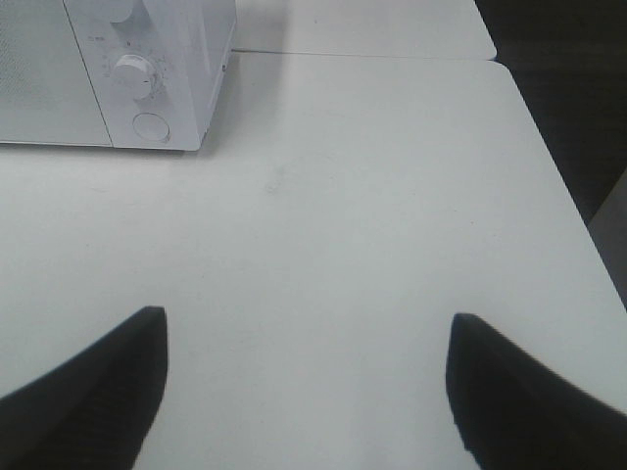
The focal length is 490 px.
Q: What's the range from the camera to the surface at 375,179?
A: 20.4 inches
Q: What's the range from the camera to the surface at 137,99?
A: 18.9 inches
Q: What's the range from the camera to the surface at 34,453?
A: 2.4 inches
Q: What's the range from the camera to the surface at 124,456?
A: 3.7 inches
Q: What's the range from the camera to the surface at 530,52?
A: 81.3 inches
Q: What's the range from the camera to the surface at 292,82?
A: 25.3 inches
